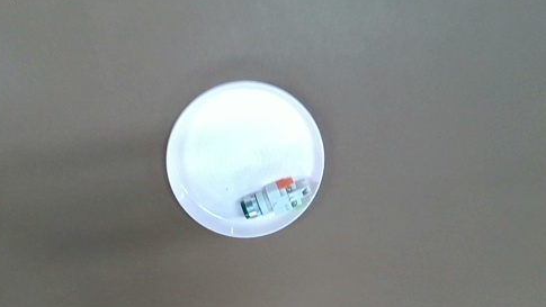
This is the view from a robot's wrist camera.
width of the white plate at (245, 135)?
=> About 185 mm, judging by the image.
What's the depth to the white plate at (245, 135)?
=> That's 511 mm.
